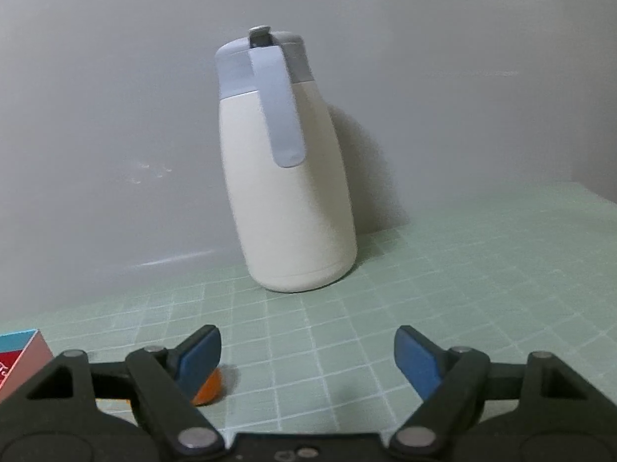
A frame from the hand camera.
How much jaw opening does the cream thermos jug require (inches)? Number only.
4.7
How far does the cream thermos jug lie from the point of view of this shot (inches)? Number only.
13.5
